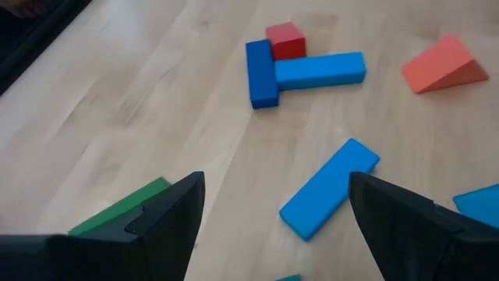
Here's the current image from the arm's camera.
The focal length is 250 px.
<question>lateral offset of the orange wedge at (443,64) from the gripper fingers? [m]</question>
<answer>Estimate: 0.138 m to the right.</answer>
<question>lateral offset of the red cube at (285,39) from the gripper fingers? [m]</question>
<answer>Estimate: 0.020 m to the right.</answer>
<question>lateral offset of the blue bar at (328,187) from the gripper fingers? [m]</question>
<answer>Estimate: 0.041 m to the right.</answer>
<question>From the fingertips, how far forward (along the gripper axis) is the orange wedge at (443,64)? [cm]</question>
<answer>10.7 cm more.</answer>
